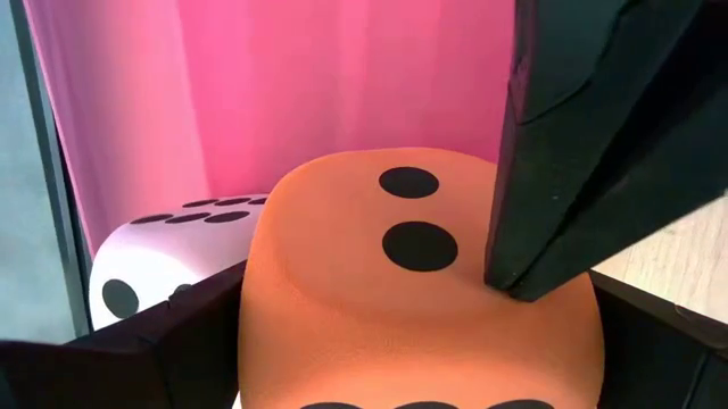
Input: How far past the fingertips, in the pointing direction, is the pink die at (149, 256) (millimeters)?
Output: 17 mm
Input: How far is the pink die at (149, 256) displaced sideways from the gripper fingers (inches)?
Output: 3.4 in to the left
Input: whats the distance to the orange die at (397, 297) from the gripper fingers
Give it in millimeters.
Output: 39 mm
